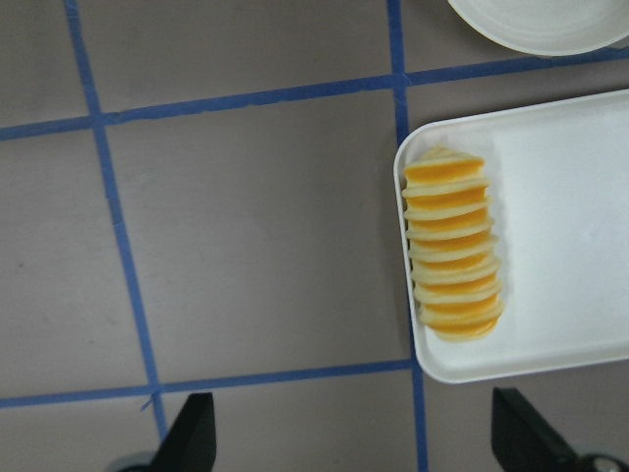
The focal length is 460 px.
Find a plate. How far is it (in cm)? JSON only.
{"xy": [555, 156], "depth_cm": 35.8}
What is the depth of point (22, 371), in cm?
41.8
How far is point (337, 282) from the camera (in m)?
0.39
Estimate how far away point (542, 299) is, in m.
0.39
